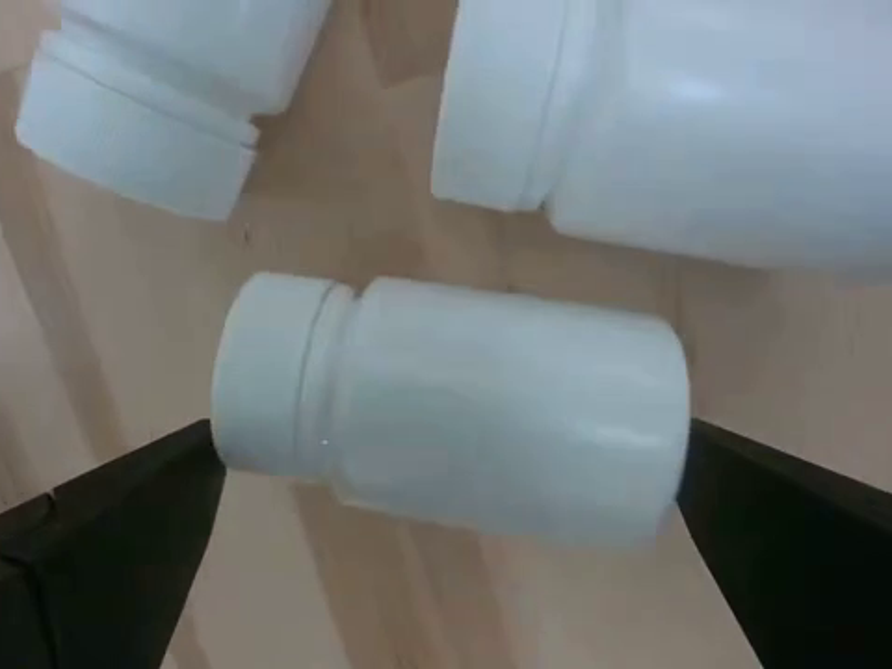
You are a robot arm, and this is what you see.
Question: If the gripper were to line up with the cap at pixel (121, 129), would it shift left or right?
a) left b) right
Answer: a

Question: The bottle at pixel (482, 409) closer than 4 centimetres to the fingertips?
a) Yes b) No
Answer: a

